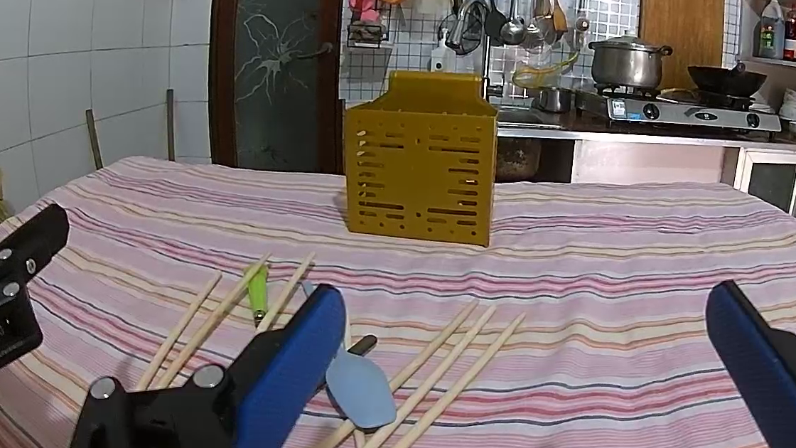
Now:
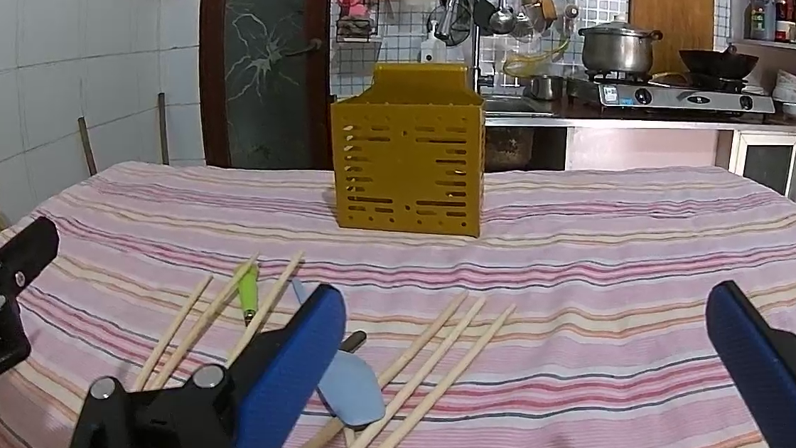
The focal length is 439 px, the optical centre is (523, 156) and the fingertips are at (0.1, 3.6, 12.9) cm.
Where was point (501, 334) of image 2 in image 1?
[511, 343]
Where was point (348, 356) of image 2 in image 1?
[360, 360]
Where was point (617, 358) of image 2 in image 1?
[624, 369]
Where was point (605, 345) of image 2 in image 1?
[612, 356]
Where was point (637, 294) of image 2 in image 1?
[644, 307]
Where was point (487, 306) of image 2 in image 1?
[496, 315]
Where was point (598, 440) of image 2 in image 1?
out of view
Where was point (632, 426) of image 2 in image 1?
[639, 435]
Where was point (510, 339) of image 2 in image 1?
[520, 348]
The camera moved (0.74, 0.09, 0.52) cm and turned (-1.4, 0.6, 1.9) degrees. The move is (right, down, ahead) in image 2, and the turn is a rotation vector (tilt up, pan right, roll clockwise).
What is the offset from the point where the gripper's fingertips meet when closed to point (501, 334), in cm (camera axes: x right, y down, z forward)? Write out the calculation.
Match in image 1: (511, 343)
Lens distortion: small
Without the rotation = (511, 343) rotated by (1.4, -0.6, -1.9) degrees = (513, 331)
Parallax in x = 513 - 501 = 12 px
Pixels from centre = 513 - 523 = -10 px
Depth = (focal length * move right - pixels from centre * move ahead) / parallax = (439 * 0.74 - (-10) * 0.52) / 12 = (324.86 - (-5.2)) / 12 = 330.06 / 12 = 27.5 cm
Right of the camera ≈ -1.4 cm
Down from the camera ≈ 11.9 cm
Offset = (right, down, depth) - fingertips = (-1.4, 11.9, 27.5) - (0.1, 3.6, 12.9) = (-1.5, 8.3, 14.6) cm
Between the fingers? no
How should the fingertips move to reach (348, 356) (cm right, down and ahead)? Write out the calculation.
Match in image 1: (360, 360)
Lens distortion: too large to triangulate
Depth by eye ≈ 21.6 cm
Right of the camera ≈ -9.9 cm
Down from the camera ≈ 11.4 cm
Offset = (right, down, depth) - fingertips = (-9.9, 11.4, 21.6) - (0.1, 3.6, 12.9) = (-10.0, 7.8, 8.7) cm
Between the fingers? no
